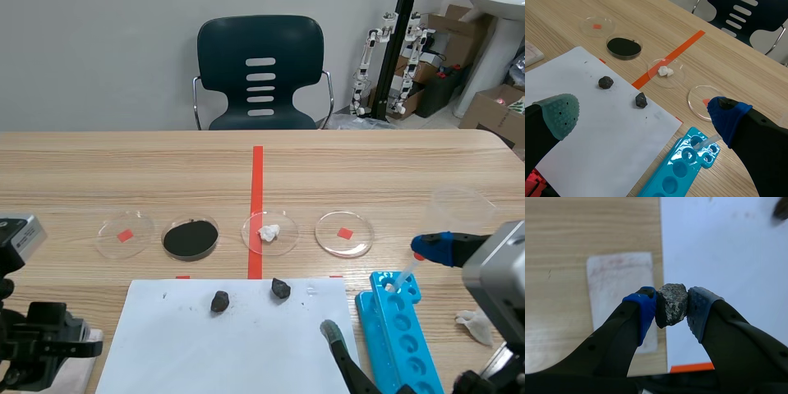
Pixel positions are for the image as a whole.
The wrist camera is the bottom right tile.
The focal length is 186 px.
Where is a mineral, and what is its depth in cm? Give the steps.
Position in the image: (672, 303)
Opposite edges: (670, 325), (672, 283)
Span in pixels = sqrt((672 - 670)^2 + (325 - 283)^2) = 42 px
Physical span ≈ 3.3 cm
Depth = focal length * physical span / span in pixels = 186 * 3.3 / 42 = 14.6 cm
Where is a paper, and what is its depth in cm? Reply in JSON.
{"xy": [724, 247], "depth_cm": 19.0}
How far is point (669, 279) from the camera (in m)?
0.191
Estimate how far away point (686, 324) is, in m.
0.200
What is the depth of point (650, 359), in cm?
20.2
